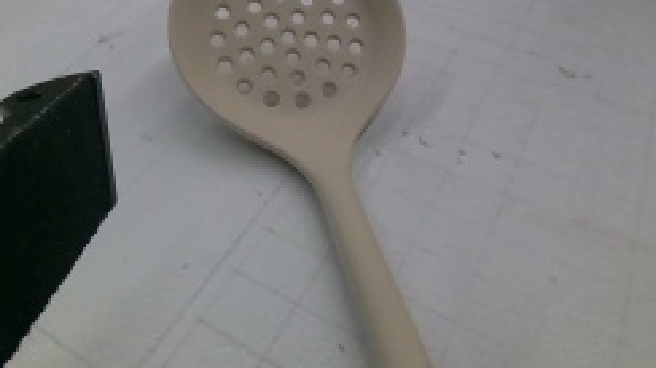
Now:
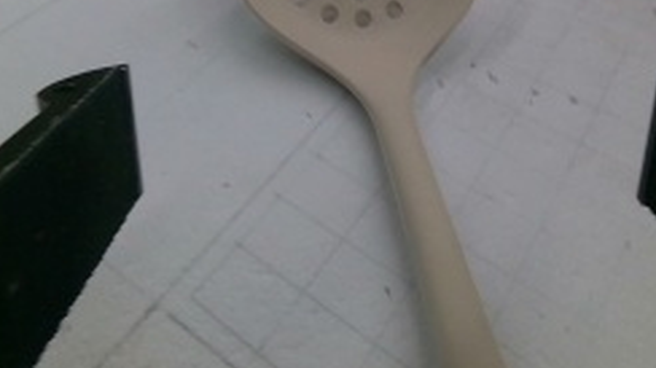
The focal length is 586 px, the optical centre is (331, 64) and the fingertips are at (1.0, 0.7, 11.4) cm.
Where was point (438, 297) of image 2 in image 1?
[387, 348]
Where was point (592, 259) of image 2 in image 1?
[523, 296]
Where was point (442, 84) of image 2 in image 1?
[378, 153]
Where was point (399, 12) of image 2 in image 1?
[334, 91]
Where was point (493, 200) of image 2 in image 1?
[431, 253]
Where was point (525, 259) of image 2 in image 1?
[463, 303]
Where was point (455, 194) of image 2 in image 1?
[396, 252]
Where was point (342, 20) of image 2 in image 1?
[283, 103]
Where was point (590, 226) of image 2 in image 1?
[519, 268]
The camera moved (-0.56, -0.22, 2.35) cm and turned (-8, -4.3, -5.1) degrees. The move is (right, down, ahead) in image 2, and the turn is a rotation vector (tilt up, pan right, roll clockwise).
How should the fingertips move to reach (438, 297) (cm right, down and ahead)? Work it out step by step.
In image 1: (387, 348)
Lens distortion: small
Without the rotation = (387, 348) rotated by (8, 4.3, 5.1) degrees = (407, 260)
Shift in y = 260 − 297 = -37 px
Pixels from centre = 260 − 64 = 196 px
Depth = (focal length × move down − pixels from centre × move ahead) ÷ shift = (586 × (-0.22) − 196 × 2.35) ÷ (-37) = (-128.92 − 460.6) ÷ (-37) = -589.52 ÷ (-37) = 15.9 cm
Right of the camera = (x − centre x) × depth ÷ focal length = (438 − 331) × 15.9 ÷ 586 = 2.9 cm
Down from the camera = (y − centre y) × depth ÷ focal length = (297 − 64) × 15.9 ÷ 586 = 6.3 cm
Offset = (right, down, depth) − fingertips = (2.9, 6.3, 15.9) − (1.0, 0.7, 11.4) = (1.9, 5.6, 4.5) cm
Is that point where the fingertips would close? no
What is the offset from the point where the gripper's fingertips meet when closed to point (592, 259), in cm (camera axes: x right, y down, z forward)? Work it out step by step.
In image 1: (523, 296)
Lens distortion: small
Without the rotation = (523, 296) rotated by (8, 4.3, 5.1) degrees = (545, 228)
Shift in x = 545 − 592 = -47 px
Pixels from centre = 545 − 331 = 214 px
Depth = (focal length × move right − pixels from centre × move ahead) ÷ shift = (586 × (-0.56) − 214 × 2.35) ÷ (-47) = (-328.16 − 502.9) ÷ (-47) = -831.06 ÷ (-47) = 17.7 cm
Right of the camera = (x − centre x) × depth ÷ focal length = (592 − 331) × 17.7 ÷ 586 = 7.9 cm
Down from the camera = (y − centre y) × depth ÷ focal length = (259 − 64) × 17.7 ÷ 586 = 5.9 cm
Offset = (right, down, depth) − fingertips = (7.9, 5.9, 17.7) − (1.0, 0.7, 11.4) = (6.9, 5.2, 6.3) cm
Is that point where the fingertips would close? no
